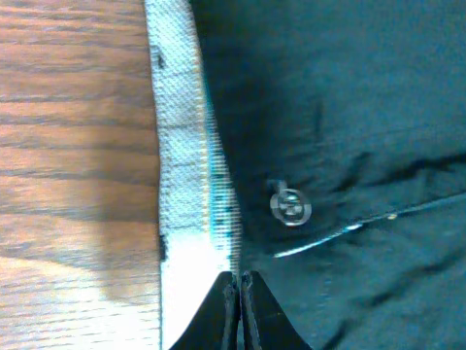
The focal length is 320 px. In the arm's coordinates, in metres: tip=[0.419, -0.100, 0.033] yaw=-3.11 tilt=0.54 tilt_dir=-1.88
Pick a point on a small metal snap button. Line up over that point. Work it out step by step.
Small metal snap button: at (290, 207)
Spot straight below the gripper: (222, 262)
Gap right in the image ≈ 0.028 m
Gap up in the image ≈ 0.022 m
Image right, in the arm's axes = (cos(yaw), sin(yaw)) = (cos(-3.11), sin(-3.11)) = (-1.000, -0.032)
Image up, in the arm's axes = (-sin(yaw), cos(yaw)) = (0.032, -1.000)
Move = gap right * image right + gap up * image up = 0.028 * (-1.000, -0.032) + 0.022 * (0.032, -1.000) = (-0.027, -0.023) m
New position = tip + move = (0.419, -0.100) + (-0.027, -0.023) = (0.392, -0.123) m
Distance to move = sqrt((-0.027)^2 + (-0.023)^2) = 0.035 m
Lined up before moving (within 0.02 m)? 0.035 >= 0.02, so no
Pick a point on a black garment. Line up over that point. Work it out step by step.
Black garment: at (379, 95)
Spot straight below the gripper: (222, 262)
Gap right in the image ≈ 0.071 m
Gap up in the image ≈ 0.073 m
Image right, in the arm's axes = (cos(yaw), sin(yaw)) = (cos(-3.11), sin(-3.11)) = (-1.000, -0.032)
Image up, in the arm's axes = (-sin(yaw), cos(yaw)) = (0.032, -1.000)
Move = gap right * image right + gap up * image up = 0.071 * (-1.000, -0.032) + 0.073 * (0.032, -1.000) = (-0.069, -0.075) m
New position = tip + move = (0.419, -0.100) + (-0.069, -0.075) = (0.350, -0.175) m
Distance to move = sqrt((-0.069)^2 + (-0.075)^2) = 0.102 m
Lined up before moving (within 0.02 m)? 0.102 >= 0.02, so no
